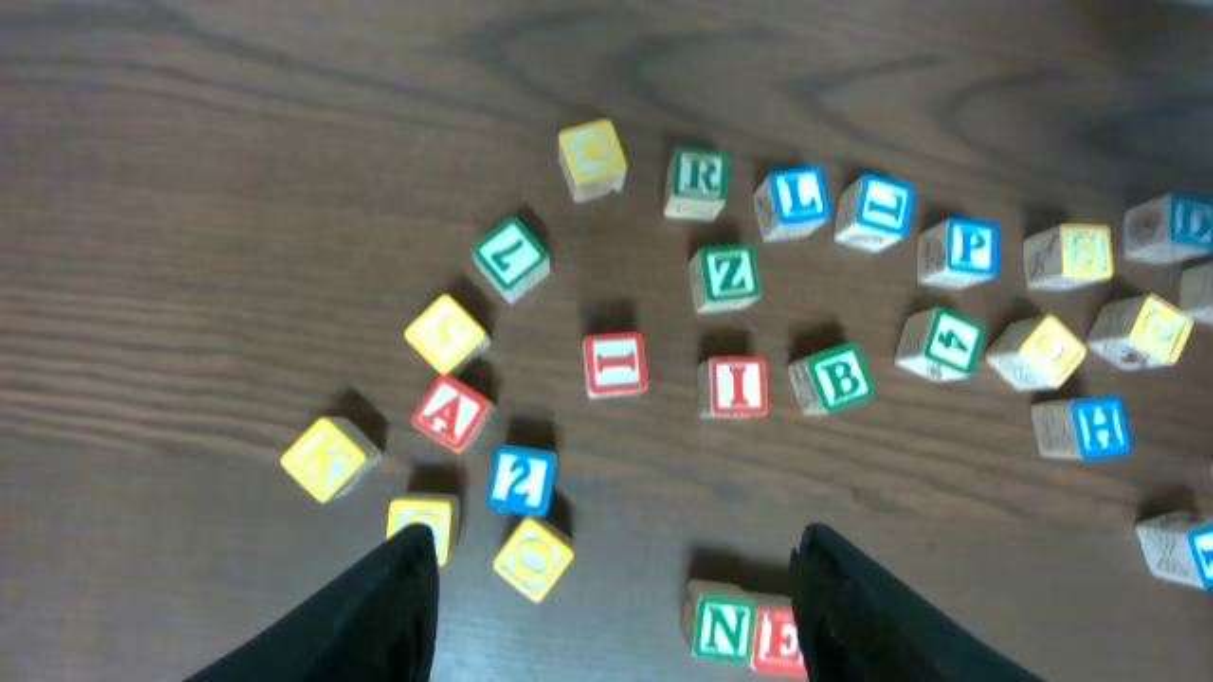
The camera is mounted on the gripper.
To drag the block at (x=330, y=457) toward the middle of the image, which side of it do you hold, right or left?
right
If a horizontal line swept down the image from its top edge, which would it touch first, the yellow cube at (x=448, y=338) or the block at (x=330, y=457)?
the yellow cube
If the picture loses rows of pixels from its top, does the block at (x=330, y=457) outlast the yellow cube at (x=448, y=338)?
yes
